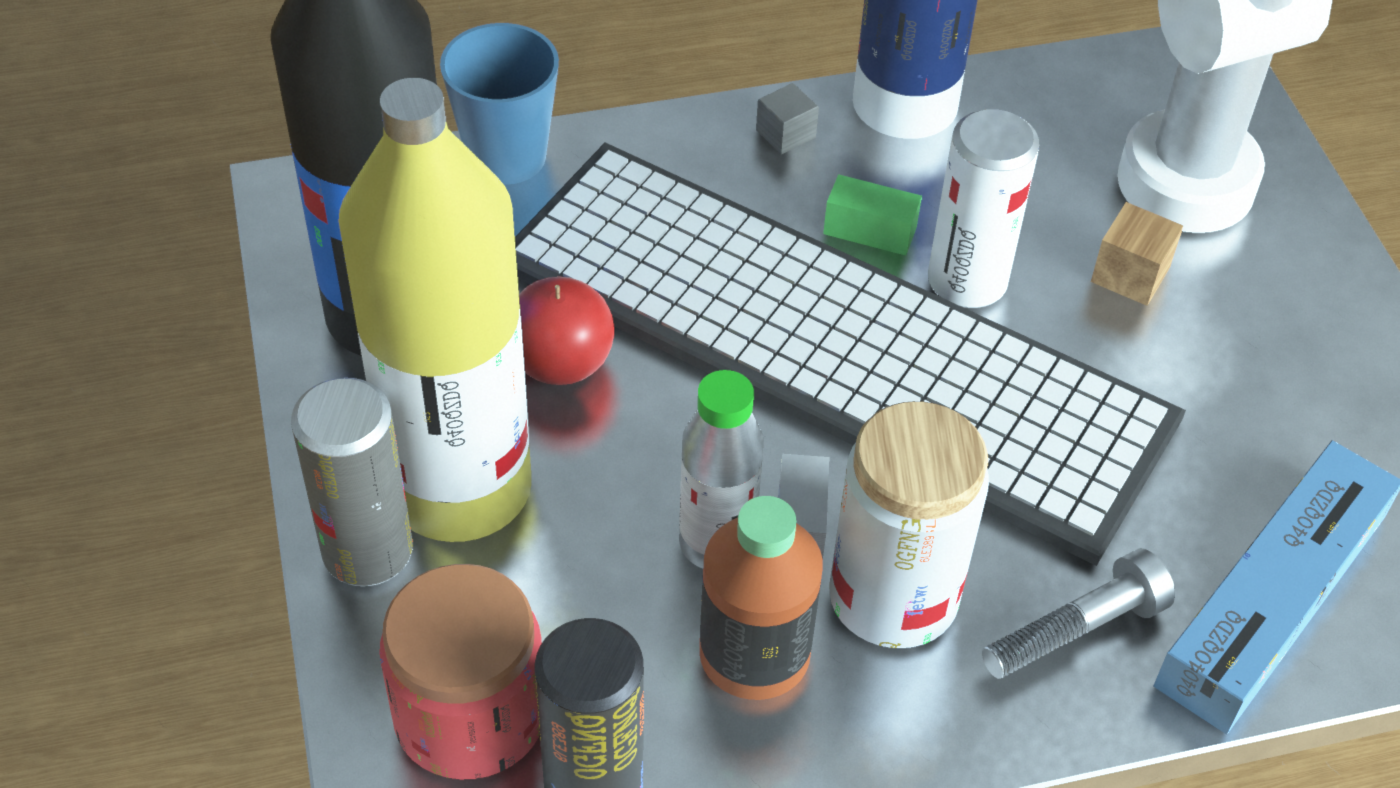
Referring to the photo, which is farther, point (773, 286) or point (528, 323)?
point (773, 286)

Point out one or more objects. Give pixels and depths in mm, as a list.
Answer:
- box [1276, 587]: 1075 mm

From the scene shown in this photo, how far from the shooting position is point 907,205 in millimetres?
1265

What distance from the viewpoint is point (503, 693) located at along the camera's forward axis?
975mm

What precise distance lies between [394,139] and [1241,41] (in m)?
0.550

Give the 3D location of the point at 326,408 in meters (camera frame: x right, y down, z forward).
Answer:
(-0.199, 0.008, 1.016)

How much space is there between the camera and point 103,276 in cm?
207.1

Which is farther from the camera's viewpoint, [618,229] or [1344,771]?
[1344,771]

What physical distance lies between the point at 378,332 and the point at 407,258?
6.5cm

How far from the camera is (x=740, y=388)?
40.29 inches

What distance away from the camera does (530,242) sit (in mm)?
1254

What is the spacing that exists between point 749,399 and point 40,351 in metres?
1.220

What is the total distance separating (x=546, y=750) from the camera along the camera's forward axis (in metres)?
0.965

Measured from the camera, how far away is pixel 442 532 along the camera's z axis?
1119 mm

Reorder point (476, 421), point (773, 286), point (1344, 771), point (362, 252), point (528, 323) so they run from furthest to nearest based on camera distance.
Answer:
point (1344, 771) > point (773, 286) > point (528, 323) > point (476, 421) > point (362, 252)

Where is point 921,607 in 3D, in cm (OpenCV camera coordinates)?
(12.2, 11.8, 104.9)

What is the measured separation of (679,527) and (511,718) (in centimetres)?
17.9

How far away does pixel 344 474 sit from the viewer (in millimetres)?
1014
